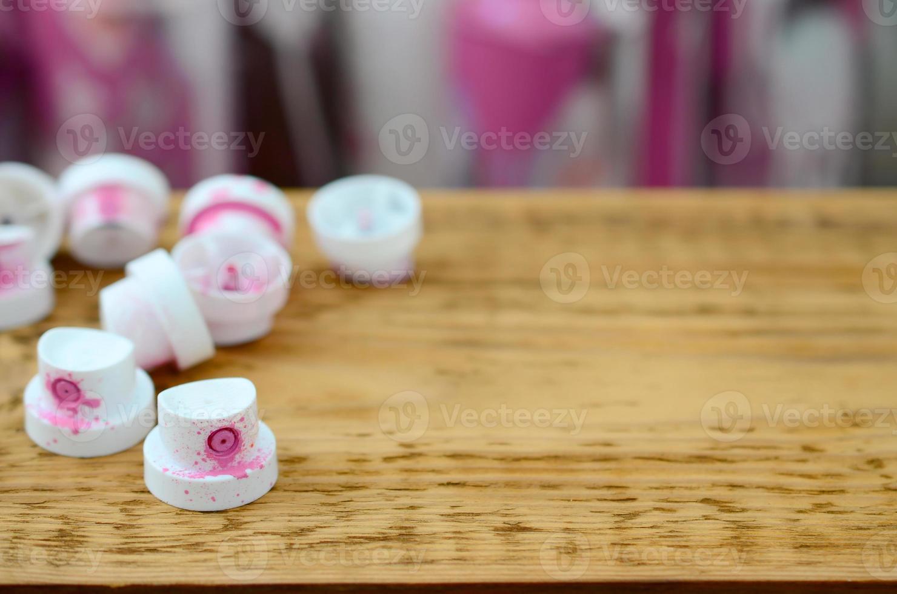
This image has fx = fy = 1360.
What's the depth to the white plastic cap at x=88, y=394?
9.1 in
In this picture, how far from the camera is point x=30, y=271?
10.9 in
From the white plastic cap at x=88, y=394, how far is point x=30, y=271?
2.2 in
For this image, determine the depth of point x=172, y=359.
10.2 in
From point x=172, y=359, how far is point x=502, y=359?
2.5 in
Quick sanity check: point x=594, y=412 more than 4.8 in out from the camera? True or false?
true
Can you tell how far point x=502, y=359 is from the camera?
10.5 in
